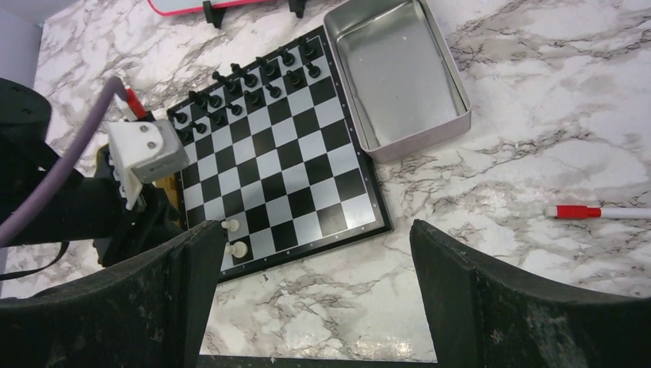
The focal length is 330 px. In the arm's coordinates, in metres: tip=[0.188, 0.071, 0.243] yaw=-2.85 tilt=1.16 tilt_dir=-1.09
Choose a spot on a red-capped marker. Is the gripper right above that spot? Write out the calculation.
Red-capped marker: at (563, 212)
Spot straight below the gripper: (408, 252)
Error right in the picture ≈ 0.143 m
Error up in the picture ≈ 0.030 m
Picture right, in the arm's axes = (cos(yaw), sin(yaw)) = (cos(-2.85), sin(-2.85)) = (-0.958, -0.287)
Picture up, in the arm's axes = (-sin(yaw), cos(yaw)) = (0.287, -0.958)
Move = error right · picture right + error up · picture up = 0.143 · (-0.958, -0.287) + 0.030 · (0.287, -0.958) = (-0.128, -0.070) m
Target = tip + move = (0.188, 0.071) + (-0.128, -0.070) = (0.060, 0.001) m
Length of the move = √((-0.128)² + (-0.070)²) = 0.146 m
Lined up (within 0.02 m)? 0.146 ≥ 0.02, so no
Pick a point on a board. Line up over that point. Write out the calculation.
Board: at (279, 174)
Spot straight below the gripper: (408, 252)
Error right in the picture ≈ -0.150 m
Error up in the picture ≈ 0.098 m
Picture right, in the arm's axes = (cos(yaw), sin(yaw)) = (cos(-2.85), sin(-2.85)) = (-0.958, -0.287)
Picture up, in the arm's axes = (-sin(yaw), cos(yaw)) = (0.287, -0.958)
Move = error right · picture right + error up · picture up = -0.150 · (-0.958, -0.287) + 0.098 · (0.287, -0.958) = (0.172, -0.051) m
Target = tip + move = (0.188, 0.071) + (0.172, -0.051) = (0.360, 0.020) m
Length of the move = √(0.172² + (-0.051)²) = 0.179 m
Lined up already (within 0.02 m)? 0.179 ≥ 0.02, so no
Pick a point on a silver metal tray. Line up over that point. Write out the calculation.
Silver metal tray: at (408, 99)
Spot straight below the gripper: (408, 252)
Error right in the picture ≈ 0.011 m
Error up in the picture ≈ 0.173 m
Picture right, in the arm's axes = (cos(yaw), sin(yaw)) = (cos(-2.85), sin(-2.85)) = (-0.958, -0.287)
Picture up, in the arm's axes = (-sin(yaw), cos(yaw)) = (0.287, -0.958)
Move = error right · picture right + error up · picture up = 0.011 · (-0.958, -0.287) + 0.173 · (0.287, -0.958) = (0.039, -0.169) m
Target = tip + move = (0.188, 0.071) + (0.039, -0.169) = (0.227, -0.098) m
Length of the move = √(0.039² + (-0.169)²) = 0.173 m
Lined up already (within 0.02 m)? 0.173 ≥ 0.02, so no
